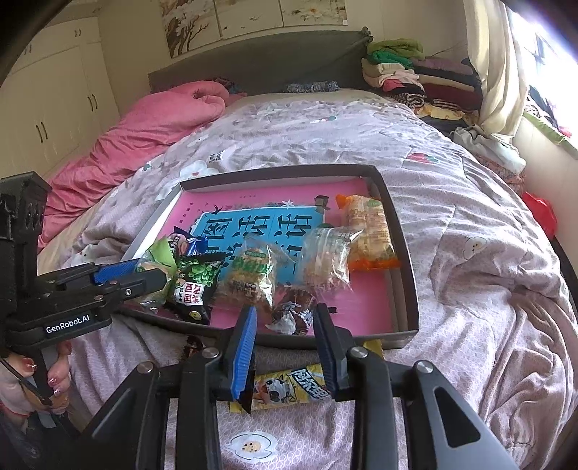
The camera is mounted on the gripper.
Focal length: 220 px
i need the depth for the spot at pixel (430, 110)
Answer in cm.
105.2 cm
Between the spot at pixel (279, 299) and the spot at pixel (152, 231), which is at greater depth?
the spot at pixel (152, 231)
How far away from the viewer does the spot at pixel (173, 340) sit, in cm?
16.7 cm
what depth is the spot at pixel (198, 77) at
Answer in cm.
149.4 cm
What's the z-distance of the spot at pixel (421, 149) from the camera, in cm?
38.1 cm
